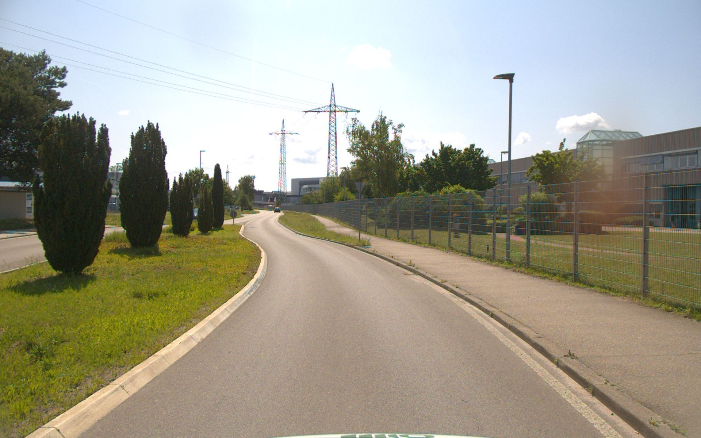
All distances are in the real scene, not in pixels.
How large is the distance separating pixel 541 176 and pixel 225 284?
1197 inches

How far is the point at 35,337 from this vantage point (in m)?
6.80

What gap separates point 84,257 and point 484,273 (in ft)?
30.0

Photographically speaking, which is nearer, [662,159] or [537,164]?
[537,164]

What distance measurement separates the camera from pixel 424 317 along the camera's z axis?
902cm

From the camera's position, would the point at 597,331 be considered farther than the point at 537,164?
No

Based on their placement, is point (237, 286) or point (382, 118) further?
point (382, 118)

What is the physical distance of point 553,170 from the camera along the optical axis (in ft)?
123

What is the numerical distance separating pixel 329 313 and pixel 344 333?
1.45 metres

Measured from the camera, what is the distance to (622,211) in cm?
1048

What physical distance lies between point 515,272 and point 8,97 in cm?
2935

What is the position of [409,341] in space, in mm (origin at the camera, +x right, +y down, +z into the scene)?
(651, 1479, 7270)

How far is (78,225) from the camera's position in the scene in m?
11.8

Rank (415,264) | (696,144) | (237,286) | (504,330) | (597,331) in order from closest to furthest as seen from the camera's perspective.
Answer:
(597,331)
(504,330)
(237,286)
(415,264)
(696,144)

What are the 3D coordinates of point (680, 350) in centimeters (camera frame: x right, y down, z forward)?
(350, 139, 635)

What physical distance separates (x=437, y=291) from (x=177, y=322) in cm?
597

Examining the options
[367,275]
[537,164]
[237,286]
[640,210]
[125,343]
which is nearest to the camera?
[125,343]

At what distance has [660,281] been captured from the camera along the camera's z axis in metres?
11.1

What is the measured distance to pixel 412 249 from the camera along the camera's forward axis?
23302mm

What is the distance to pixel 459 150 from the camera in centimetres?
6669

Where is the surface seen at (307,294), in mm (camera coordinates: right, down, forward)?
(-942, 1464, 11487)

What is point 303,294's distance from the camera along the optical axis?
11.3m

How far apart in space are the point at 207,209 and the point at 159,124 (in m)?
14.2
